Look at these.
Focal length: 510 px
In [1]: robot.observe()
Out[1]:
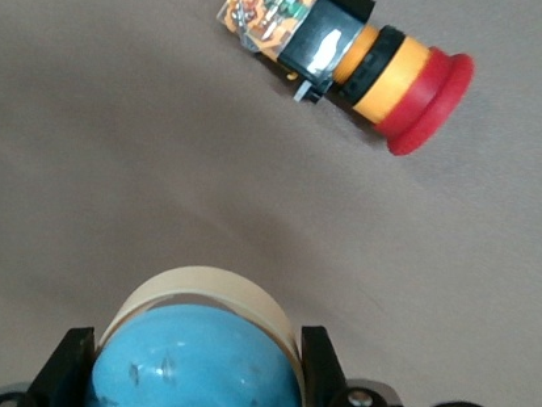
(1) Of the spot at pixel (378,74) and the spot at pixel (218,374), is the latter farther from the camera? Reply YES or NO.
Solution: NO
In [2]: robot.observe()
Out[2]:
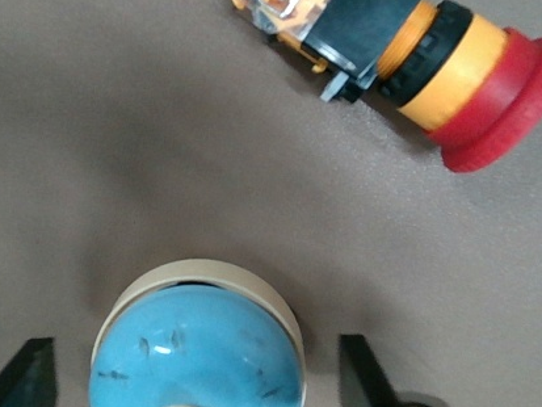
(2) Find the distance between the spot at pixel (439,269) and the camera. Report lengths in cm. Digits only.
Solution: 15.7
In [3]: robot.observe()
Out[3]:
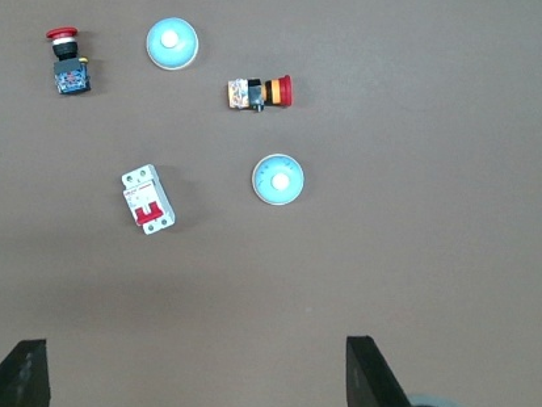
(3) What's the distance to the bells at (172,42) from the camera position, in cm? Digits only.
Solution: 58.4
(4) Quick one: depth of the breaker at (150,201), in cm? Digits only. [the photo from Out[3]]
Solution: 57.6
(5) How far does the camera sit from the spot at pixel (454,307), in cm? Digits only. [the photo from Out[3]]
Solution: 69.1
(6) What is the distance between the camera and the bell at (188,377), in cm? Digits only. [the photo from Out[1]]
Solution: 12.4
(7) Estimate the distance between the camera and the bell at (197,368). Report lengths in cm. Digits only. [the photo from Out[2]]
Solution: 12.6
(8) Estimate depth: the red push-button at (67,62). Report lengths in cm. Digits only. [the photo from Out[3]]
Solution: 58.2
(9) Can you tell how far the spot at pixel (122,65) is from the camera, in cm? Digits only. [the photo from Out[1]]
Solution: 18.1
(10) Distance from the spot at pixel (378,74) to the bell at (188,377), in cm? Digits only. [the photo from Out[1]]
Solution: 10.2
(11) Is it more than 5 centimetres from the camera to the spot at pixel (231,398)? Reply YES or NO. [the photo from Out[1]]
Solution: YES
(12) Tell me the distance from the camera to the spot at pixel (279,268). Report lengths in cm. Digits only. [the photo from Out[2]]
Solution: 15.6
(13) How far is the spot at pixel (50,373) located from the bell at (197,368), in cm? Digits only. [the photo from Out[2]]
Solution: 5.1
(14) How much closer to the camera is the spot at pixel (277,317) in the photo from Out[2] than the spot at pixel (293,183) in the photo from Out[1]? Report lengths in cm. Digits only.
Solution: 4.2
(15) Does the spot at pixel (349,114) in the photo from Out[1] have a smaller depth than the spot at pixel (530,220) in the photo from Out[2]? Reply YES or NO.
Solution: NO
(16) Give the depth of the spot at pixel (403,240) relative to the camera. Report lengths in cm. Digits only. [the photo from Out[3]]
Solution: 67.3
